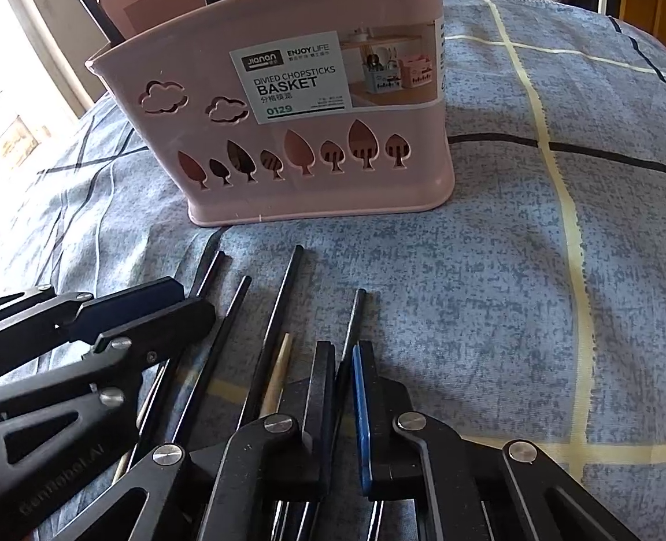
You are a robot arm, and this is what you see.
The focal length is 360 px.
Which is at a greater distance from the camera, the blue-grey checked cloth at (602, 252) or point (598, 171)?
Answer:
point (598, 171)
Let me know the depth of the pink divided basket at (318, 152). Use millimeters. A rough figure will do. Number only.
Answer:
144
Depth ordering question: point (344, 469) in front of the dark chopstick at (352, 321) relative to the camera? True or false?
Answer:
True
how far apart point (334, 501) and the dark chopstick at (352, 321)
Use millimeters. A rough figure will do. Number only.
Answer:
67
How far does the camera sit from point (612, 147) (millimeters)? A rough figure will do. Number only.
Answer:
149
Is point (231, 110) in front of point (268, 167), as seen from the camera? True or false?
Answer:
True
